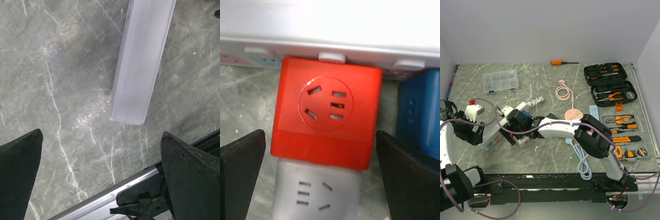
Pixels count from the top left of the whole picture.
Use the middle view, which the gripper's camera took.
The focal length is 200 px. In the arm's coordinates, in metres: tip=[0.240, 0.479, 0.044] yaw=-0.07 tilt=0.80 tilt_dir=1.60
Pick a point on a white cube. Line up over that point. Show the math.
White cube: pixel (312, 192)
Where the gripper would land: (319, 134)
Gap right in the image: about -0.001 m
Gap up in the image: about -0.033 m
Image right, in the arm's axes = (cos(yaw), sin(yaw)) = (cos(-0.07), sin(-0.07)) = (0.998, -0.070)
Image up, in the arm's axes = (-sin(yaw), cos(yaw)) = (0.070, 0.998)
Move = gap right * image right + gap up * image up = -0.001 * (0.998, -0.070) + (-0.033) * (0.070, 0.998) = (-0.003, -0.033) m
Goal = tip + move = (0.240, 0.479) + (-0.003, -0.033) = (0.237, 0.446) m
Length of the move = sqrt((-0.003)^2 + (-0.033)^2) = 0.033 m
Lined up before the move (within 0.02 m)? 0.033 >= 0.02, so no
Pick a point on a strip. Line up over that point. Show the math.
Strip: pixel (322, 27)
Where the gripper would land: (319, 134)
Gap right in the image: about 0.009 m
Gap up in the image: about 0.061 m
Image right, in the arm's axes = (cos(yaw), sin(yaw)) = (cos(-0.07), sin(-0.07)) = (0.998, -0.070)
Image up, in the arm's axes = (-sin(yaw), cos(yaw)) = (0.070, 0.998)
Move = gap right * image right + gap up * image up = 0.009 * (0.998, -0.070) + 0.061 * (0.070, 0.998) = (0.013, 0.060) m
Goal = tip + move = (0.240, 0.479) + (0.013, 0.060) = (0.253, 0.539) m
Length of the move = sqrt(0.013^2 + 0.060^2) = 0.061 m
Lined up before the move (within 0.02 m)? 0.061 >= 0.02, so no
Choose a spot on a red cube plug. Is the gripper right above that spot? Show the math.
Red cube plug: pixel (327, 112)
Where the gripper would land: (319, 134)
Gap right in the image: about 0.010 m
Gap up in the image: about 0.019 m
Image right, in the arm's axes = (cos(yaw), sin(yaw)) = (cos(-0.07), sin(-0.07)) = (0.998, -0.070)
Image up, in the arm's axes = (-sin(yaw), cos(yaw)) = (0.070, 0.998)
Move = gap right * image right + gap up * image up = 0.010 * (0.998, -0.070) + 0.019 * (0.070, 0.998) = (0.011, 0.018) m
Goal = tip + move = (0.240, 0.479) + (0.011, 0.018) = (0.251, 0.497) m
Length of the move = sqrt(0.011^2 + 0.018^2) = 0.021 m
Lined up (within 0.02 m)? 0.021 >= 0.02, so no
